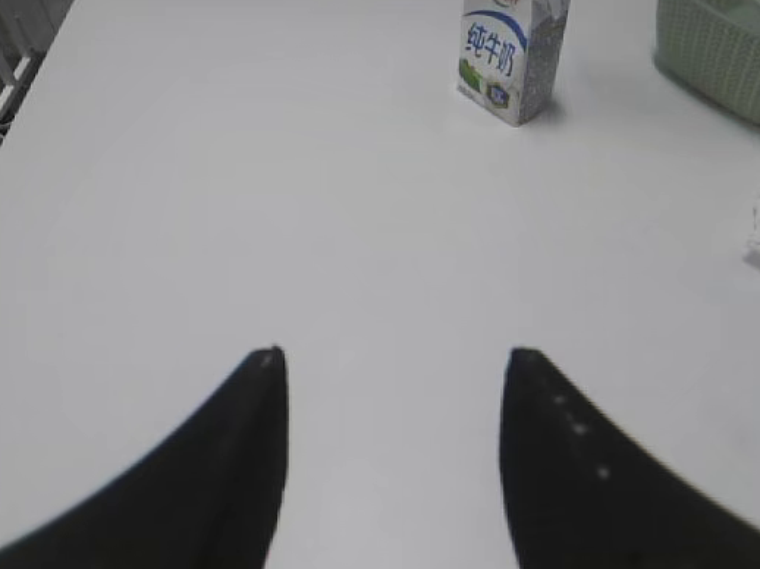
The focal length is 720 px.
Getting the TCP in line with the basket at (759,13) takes 0.230 m right and 0.030 m up.
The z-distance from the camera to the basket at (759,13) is 0.451 m.
